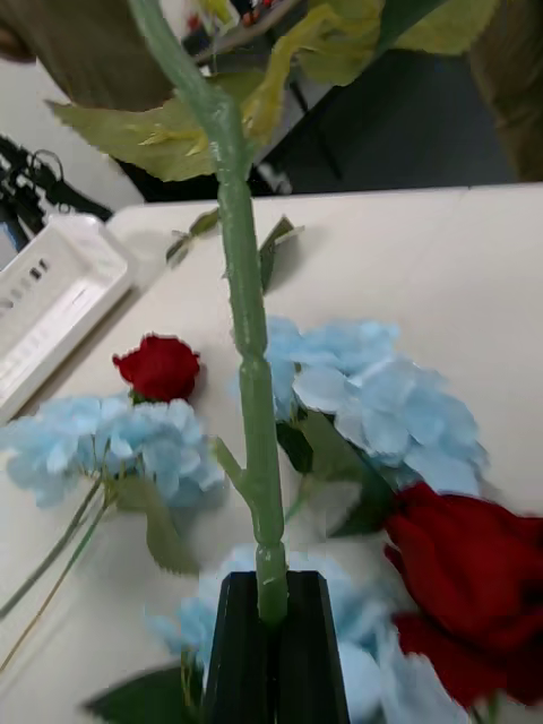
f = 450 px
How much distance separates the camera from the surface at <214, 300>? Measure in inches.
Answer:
I'd estimate 22.0 in.
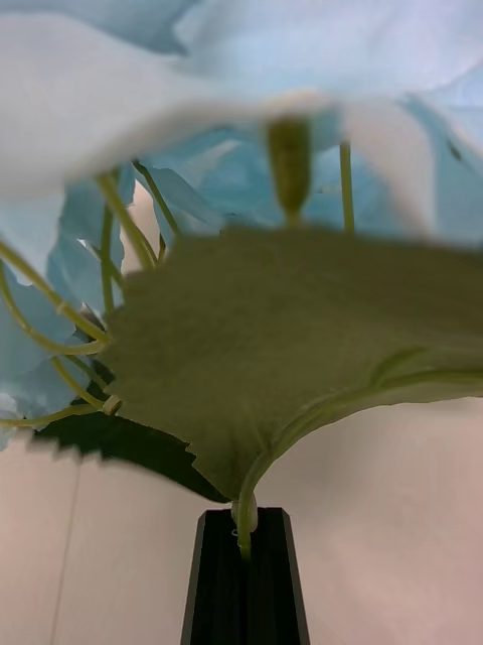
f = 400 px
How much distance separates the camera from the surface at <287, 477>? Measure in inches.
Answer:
I'd estimate 5.2 in.
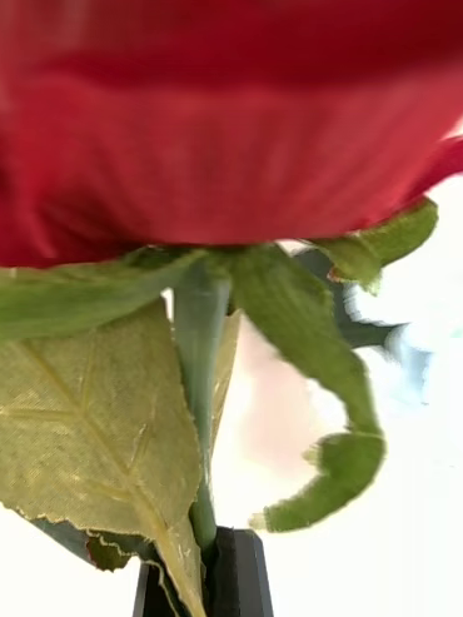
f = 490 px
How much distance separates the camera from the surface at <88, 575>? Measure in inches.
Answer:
I'd estimate 9.3 in.
